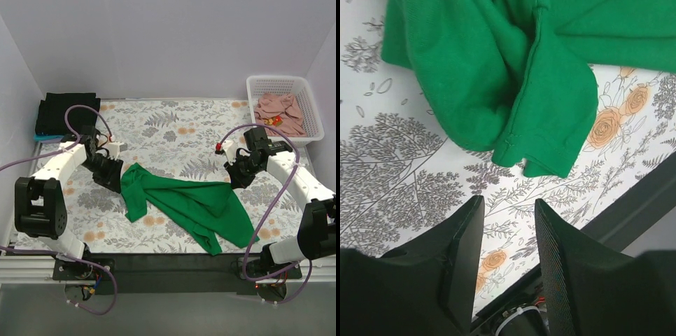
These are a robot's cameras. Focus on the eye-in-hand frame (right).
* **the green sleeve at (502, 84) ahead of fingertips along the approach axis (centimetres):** 5.1
